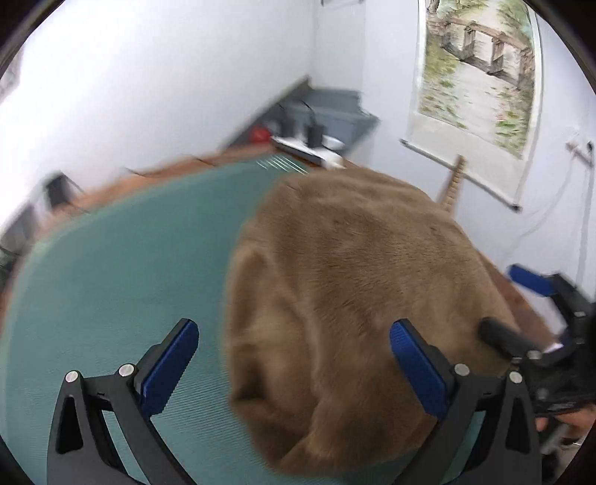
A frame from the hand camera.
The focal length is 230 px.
- How far is the point at <437, 180> from me, looking through this camera in inches? No need to be exact.
- 42 inches
- How far away does the point at <460, 372> sit from the point where this was shot in inches? No need to be exact.
- 2 inches
- From where this photo was taken, how far away is the point at <266, 70> in inches? No need to be exact.
- 61 inches
- Check which of the point at <432, 96> and the point at <361, 81> is farther from the camera.
- the point at <361, 81>
- For the point at <146, 83> and the point at <154, 138>, which is farther from the camera?
- the point at <154, 138>
- Can you measure the point at <266, 70> to the point at <460, 372> in inches? No need to be exact.
- 88 inches
